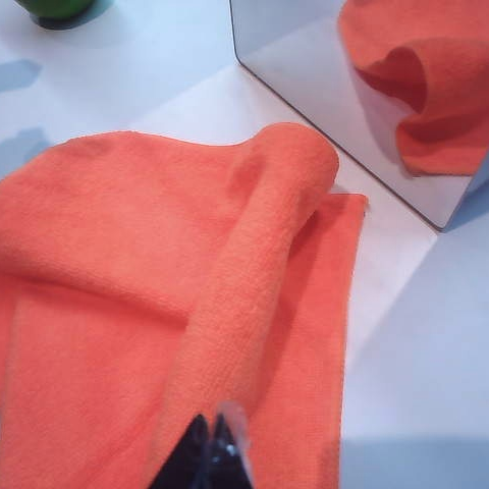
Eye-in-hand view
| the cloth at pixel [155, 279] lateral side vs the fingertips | left |
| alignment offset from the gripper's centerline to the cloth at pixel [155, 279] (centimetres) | 5 to the left, 7 down |
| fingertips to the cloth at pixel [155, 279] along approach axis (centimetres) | 14 |
